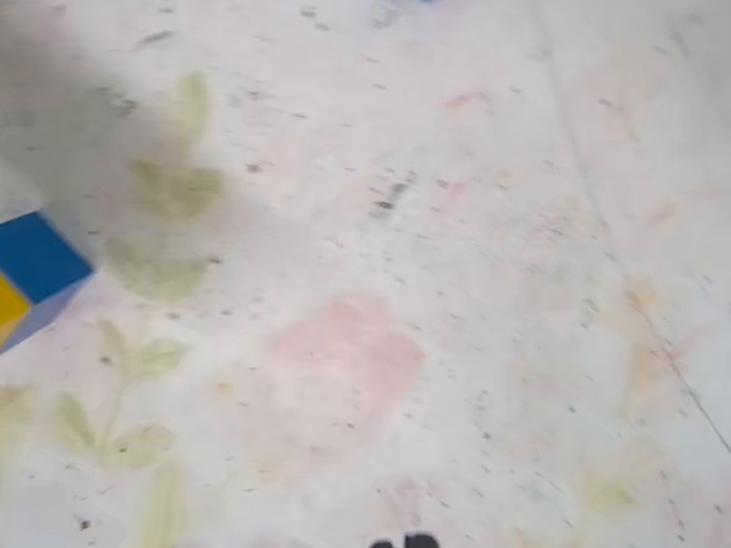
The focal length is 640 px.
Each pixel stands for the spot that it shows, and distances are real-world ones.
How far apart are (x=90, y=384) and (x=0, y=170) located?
0.088 m

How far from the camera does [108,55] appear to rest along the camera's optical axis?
0.777ft

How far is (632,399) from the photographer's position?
9.62 inches

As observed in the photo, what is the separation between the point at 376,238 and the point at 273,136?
5.2 cm

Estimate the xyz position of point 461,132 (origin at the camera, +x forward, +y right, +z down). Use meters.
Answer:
(0.226, 0.035, -0.048)

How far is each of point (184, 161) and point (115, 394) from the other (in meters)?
0.098

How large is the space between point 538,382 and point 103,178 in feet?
0.597

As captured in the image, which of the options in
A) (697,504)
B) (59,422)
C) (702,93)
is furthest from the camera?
(59,422)

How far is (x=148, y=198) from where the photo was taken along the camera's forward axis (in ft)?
0.822

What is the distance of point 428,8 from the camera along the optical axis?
215 millimetres

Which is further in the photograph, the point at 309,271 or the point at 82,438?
the point at 82,438

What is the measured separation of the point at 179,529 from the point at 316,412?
0.082 m

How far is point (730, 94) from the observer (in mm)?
209

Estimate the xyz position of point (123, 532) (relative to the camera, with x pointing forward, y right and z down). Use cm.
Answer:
(29.6, -10.4, 10.2)

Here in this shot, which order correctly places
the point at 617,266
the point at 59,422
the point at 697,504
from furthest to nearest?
the point at 59,422
the point at 697,504
the point at 617,266

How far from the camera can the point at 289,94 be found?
231 millimetres

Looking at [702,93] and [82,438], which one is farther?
[82,438]

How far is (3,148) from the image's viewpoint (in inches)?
9.98

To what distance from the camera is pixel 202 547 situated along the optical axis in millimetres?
292

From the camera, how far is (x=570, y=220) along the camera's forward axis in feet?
0.751

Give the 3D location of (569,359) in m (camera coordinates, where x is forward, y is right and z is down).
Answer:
(0.244, 0.077, 0.029)

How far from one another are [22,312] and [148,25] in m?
0.102
